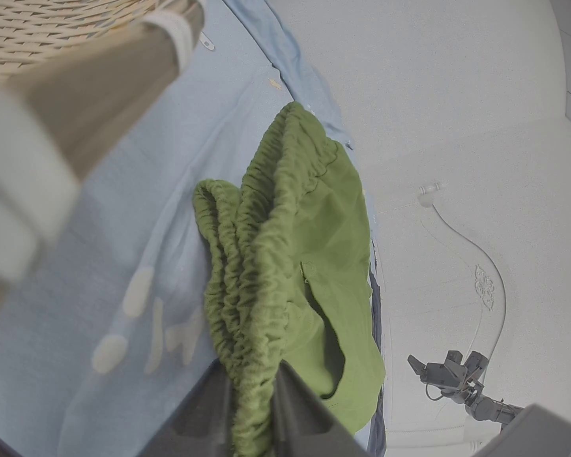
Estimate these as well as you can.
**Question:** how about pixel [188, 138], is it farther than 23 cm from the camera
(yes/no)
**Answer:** no

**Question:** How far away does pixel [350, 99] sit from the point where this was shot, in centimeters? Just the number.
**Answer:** 133.6

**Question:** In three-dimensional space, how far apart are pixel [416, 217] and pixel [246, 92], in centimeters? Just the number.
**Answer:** 130.2

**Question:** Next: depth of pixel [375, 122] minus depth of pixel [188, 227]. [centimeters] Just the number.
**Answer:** 136.0

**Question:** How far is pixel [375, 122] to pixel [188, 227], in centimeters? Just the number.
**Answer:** 174.1

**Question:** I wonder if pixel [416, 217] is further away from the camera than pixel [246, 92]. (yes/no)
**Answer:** yes

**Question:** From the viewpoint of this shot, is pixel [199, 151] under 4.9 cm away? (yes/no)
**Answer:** no

